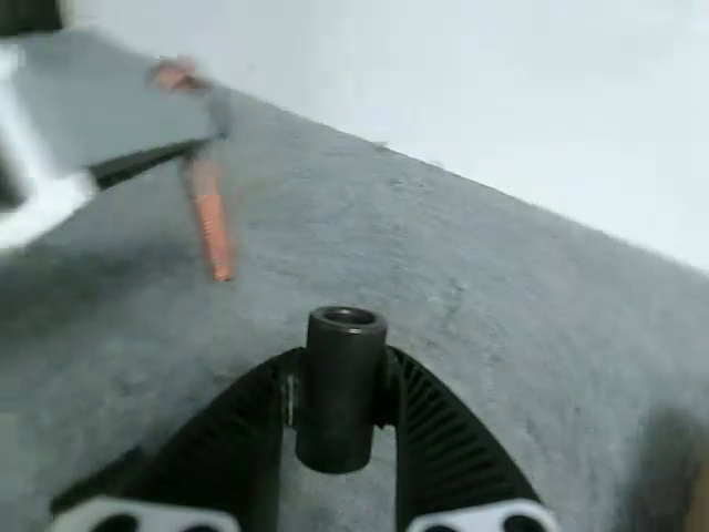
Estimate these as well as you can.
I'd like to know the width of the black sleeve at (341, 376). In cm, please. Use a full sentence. The breadth of the black sleeve at (341, 376) is about 2.2 cm.
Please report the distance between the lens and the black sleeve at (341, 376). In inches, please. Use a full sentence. The estimated depth of the black sleeve at (341, 376) from the camera is 4.6 in.
